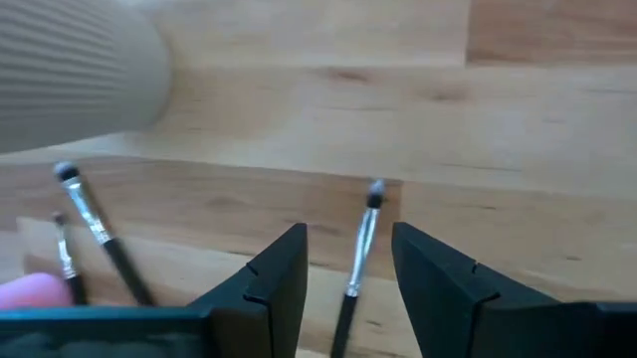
### How much does the wrist need to advance for the fingertips to be even with the loose paintbrush @ (357, 261)? No need to be exact. Don't use digits.
Twenty-six millimetres

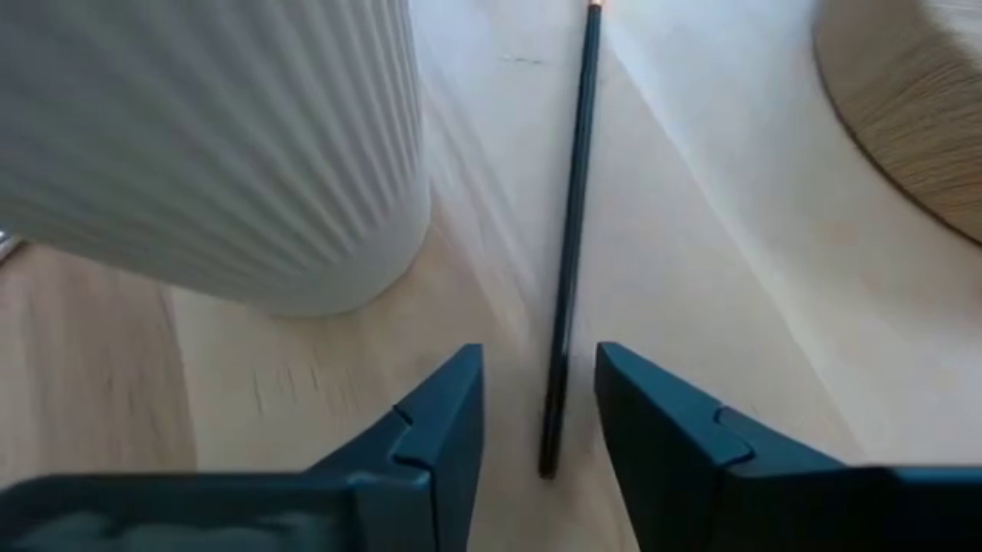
### How much does the wrist need to advance for the fingertips to be even with the thin dark paintbrush @ (571, 230)? No need to be exact. Don't use digits.
Nine millimetres

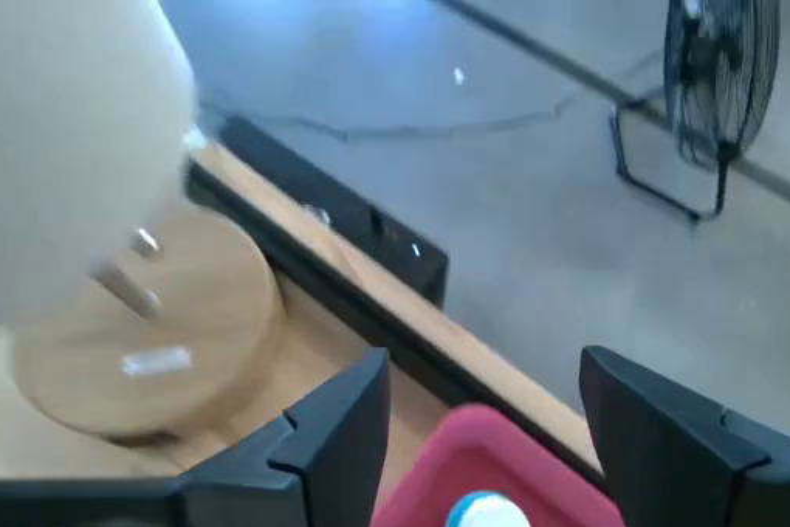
### How much does the wrist need to advance for the fingertips to be even with the blue-capped bottle @ (487, 526)? No need to be exact. Don't use digits.
Forty-seven millimetres

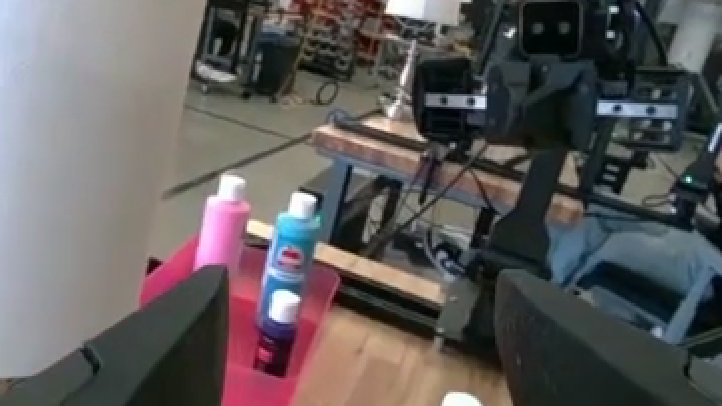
### How much does the wrist need to advance for the fingertips to be even with the tall white cylinder? No need to be exact. Don't use digits.
One hundred eighty-five millimetres

